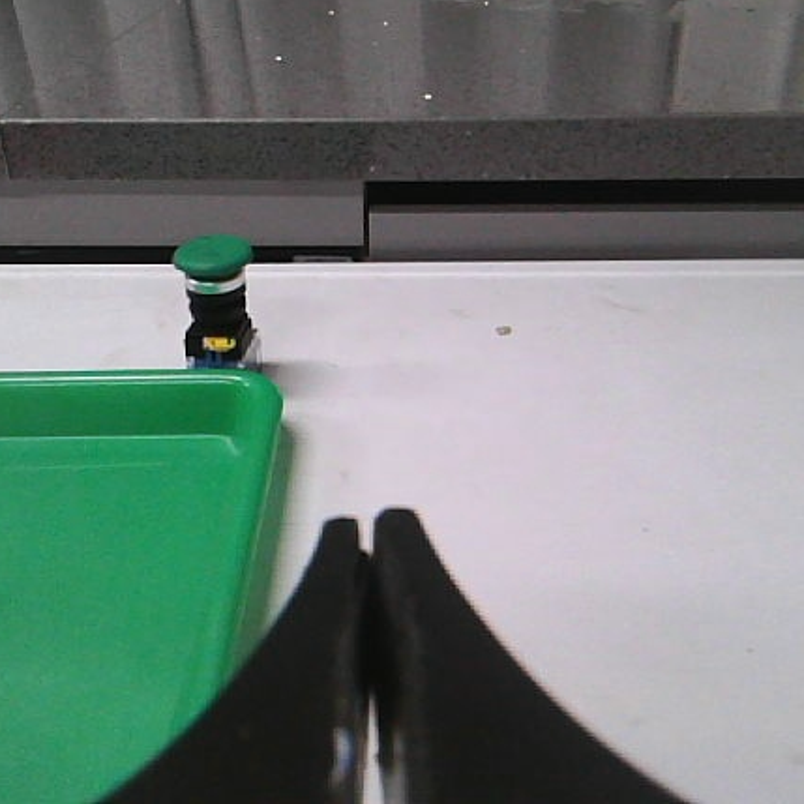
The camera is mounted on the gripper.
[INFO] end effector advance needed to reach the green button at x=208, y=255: 324mm.
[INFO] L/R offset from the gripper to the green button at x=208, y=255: Left: 79mm.
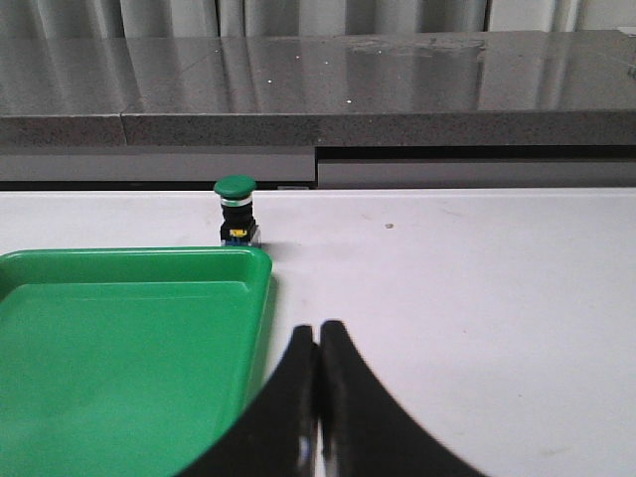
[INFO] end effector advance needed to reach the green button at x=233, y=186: 324mm.
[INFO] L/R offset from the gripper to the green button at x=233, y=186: Left: 79mm.
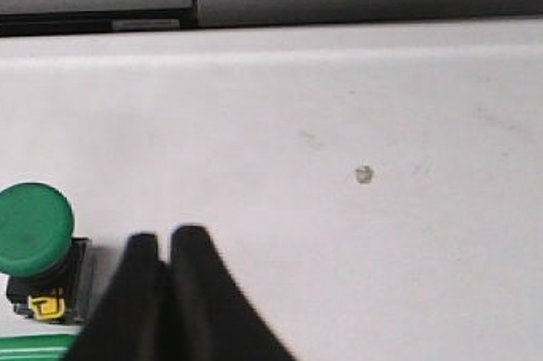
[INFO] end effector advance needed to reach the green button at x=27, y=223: 167mm.
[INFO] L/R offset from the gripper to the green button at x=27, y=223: Left: 56mm.
